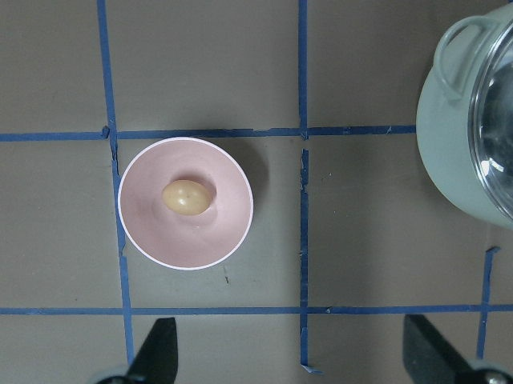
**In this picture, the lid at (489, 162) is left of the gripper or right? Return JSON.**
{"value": "right"}

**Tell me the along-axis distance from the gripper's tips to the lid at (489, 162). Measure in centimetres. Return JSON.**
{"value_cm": 17.9}

